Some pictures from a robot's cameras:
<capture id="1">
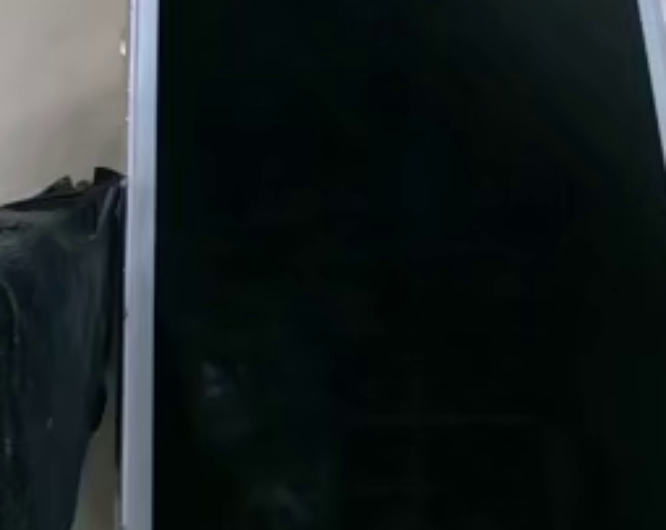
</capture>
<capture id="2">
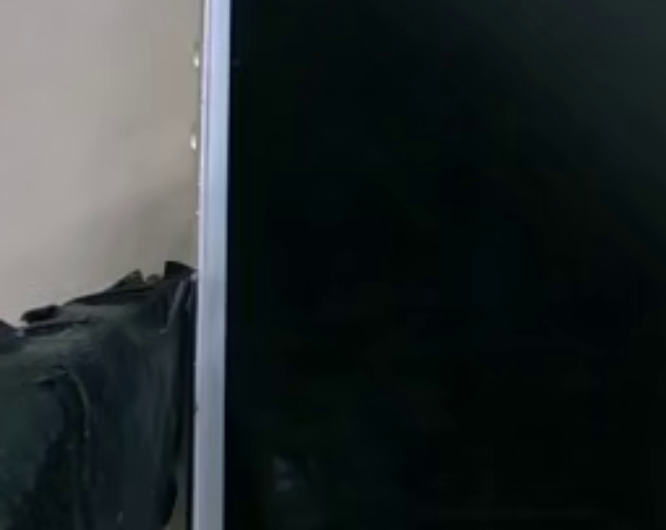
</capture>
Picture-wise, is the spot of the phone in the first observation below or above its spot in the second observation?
above
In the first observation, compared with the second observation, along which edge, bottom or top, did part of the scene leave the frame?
top
